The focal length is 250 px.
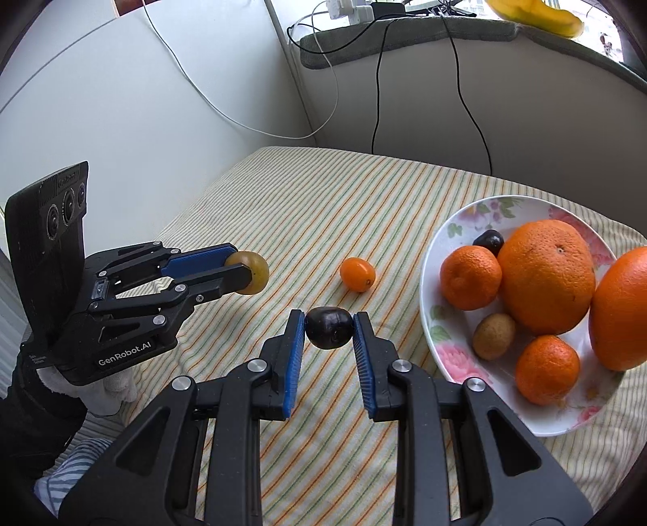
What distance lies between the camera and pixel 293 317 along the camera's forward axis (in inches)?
4.41

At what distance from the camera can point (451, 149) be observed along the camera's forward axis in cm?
38.8

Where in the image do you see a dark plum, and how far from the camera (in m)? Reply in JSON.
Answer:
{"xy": [327, 327], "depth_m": 0.110}

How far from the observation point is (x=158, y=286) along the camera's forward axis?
25.4 centimetres

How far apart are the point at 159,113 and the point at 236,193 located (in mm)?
205

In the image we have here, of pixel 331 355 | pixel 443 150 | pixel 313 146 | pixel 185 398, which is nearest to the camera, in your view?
pixel 185 398

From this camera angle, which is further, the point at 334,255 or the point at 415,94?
the point at 415,94

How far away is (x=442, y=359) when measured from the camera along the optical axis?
0.351 feet

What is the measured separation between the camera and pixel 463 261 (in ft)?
0.384

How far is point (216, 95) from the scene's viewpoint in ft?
1.165

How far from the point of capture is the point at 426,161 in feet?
1.440

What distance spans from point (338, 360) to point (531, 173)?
1.454 feet

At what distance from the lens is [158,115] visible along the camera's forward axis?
290 millimetres

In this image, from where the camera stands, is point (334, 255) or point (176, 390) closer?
point (176, 390)

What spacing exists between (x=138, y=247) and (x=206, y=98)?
335mm

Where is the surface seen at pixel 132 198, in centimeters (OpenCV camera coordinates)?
(-31.2, -9.3, 30.5)

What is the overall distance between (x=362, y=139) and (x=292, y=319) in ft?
1.591

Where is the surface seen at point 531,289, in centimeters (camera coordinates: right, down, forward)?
(10.5, 1.7, 9.4)
